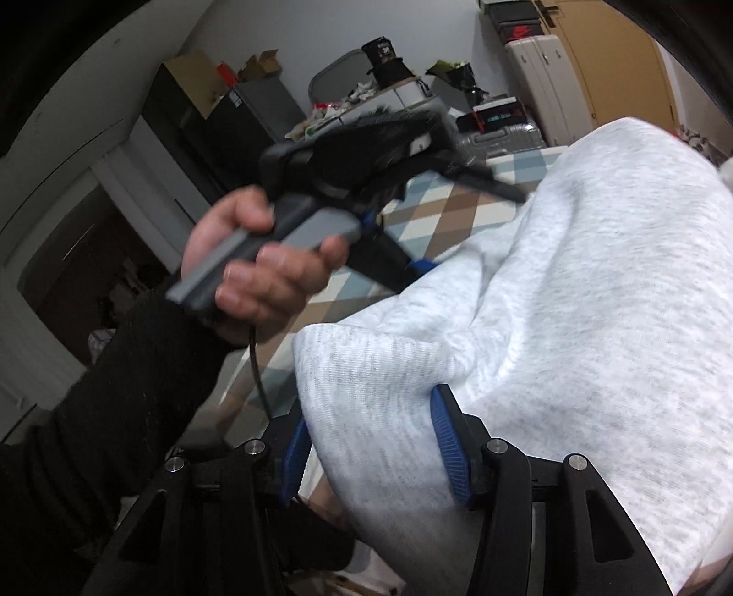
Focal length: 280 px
In this image, the depth of the dark cabinet at (206, 114) is roughly 57.8 inches.
The estimated depth of the point at (551, 431) from the camera is 4.2 inches.
Seen from the camera, the silver suitcase at (499, 137) lies at a depth of 36.7 inches.
The distance between the lens and the point at (211, 414) is 15.3 inches.
